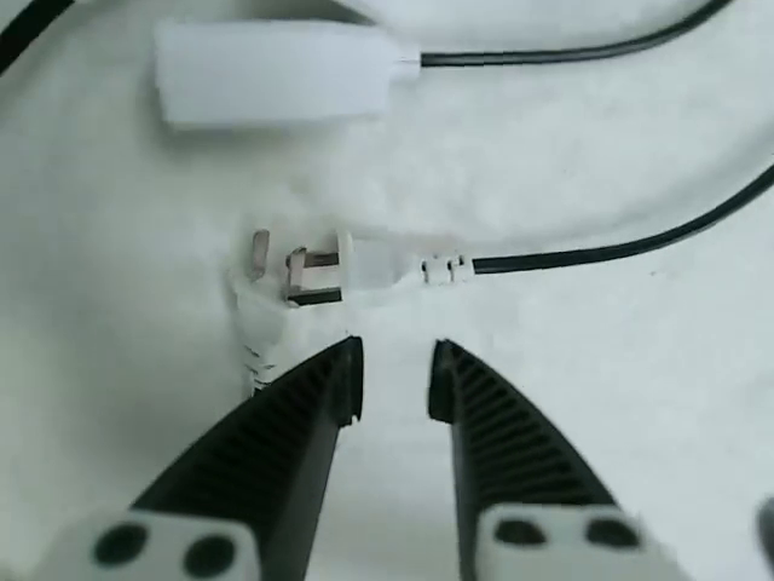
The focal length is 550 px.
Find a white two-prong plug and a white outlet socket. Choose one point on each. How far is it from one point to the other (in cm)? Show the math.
White two-prong plug: at (352, 270), depth: about 17.1 cm
White outlet socket: at (279, 73), depth: about 11.9 cm
Gap across the image: about 4.3 cm
Depth gap = 17.1 - 11.9 = 5.2 cm
Total distance = sqrt(gap across the image^2 + depth gap^2) = sqrt(4.3^2 + 5.2^2) = 6.7 cm
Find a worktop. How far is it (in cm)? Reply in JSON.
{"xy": [677, 364], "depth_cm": 18.5}
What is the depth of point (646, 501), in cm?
22.0
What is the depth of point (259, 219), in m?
0.163
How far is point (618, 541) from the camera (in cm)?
7.3
